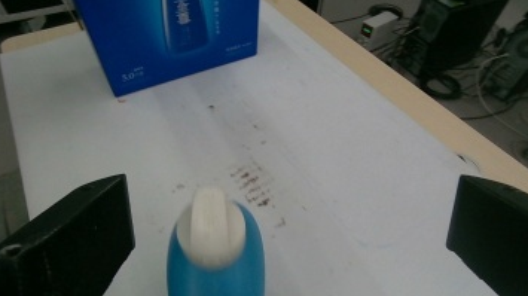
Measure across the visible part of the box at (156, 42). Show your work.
Physical size ≈ 24.8 cm
Opposite edges: (92, 42), (256, 42)
Size in the image = 256 − 92 = 164 px
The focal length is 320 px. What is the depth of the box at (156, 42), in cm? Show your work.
Distance = focal length × physical size ÷ size in the image = 320 × 24.8 ÷ 164 = 48.4 cm
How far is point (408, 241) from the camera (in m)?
0.353
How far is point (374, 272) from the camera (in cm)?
33.1
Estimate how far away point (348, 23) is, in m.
2.036
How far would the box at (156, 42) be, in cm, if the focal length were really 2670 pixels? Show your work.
Distance = focal length × physical size ÷ size in the image = 2670 × 24.8 ÷ 164 = 403.8 cm
